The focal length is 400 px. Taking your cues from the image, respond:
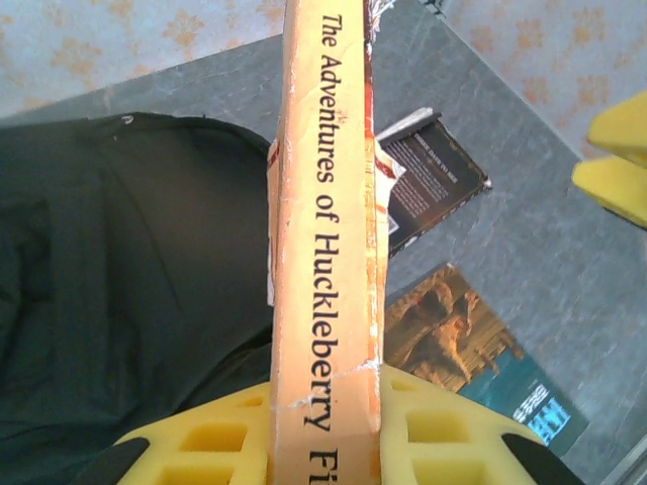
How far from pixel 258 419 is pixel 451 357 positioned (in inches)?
15.45

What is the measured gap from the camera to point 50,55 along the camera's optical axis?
47.3 centimetres

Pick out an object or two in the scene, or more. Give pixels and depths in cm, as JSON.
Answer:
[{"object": "bag", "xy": [122, 284], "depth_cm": 33.1}]

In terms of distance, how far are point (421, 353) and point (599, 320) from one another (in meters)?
0.246

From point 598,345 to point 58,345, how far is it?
55.4 cm

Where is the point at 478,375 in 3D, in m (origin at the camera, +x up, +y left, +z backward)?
(-0.140, -0.170, -0.419)

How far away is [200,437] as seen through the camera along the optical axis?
6.5 centimetres

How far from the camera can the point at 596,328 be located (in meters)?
0.475

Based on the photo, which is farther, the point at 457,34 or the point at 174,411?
the point at 457,34

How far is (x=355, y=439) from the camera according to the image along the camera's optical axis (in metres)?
0.060

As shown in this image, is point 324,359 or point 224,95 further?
point 224,95

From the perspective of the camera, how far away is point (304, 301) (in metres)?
0.065

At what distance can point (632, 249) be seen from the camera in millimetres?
535

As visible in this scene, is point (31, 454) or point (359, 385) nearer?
point (359, 385)

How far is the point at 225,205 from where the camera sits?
0.373 meters

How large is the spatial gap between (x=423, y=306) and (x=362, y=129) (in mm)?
391

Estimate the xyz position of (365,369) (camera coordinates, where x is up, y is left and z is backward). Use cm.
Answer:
(-2.0, -0.7, -6.3)

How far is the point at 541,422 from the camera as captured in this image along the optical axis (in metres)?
0.408
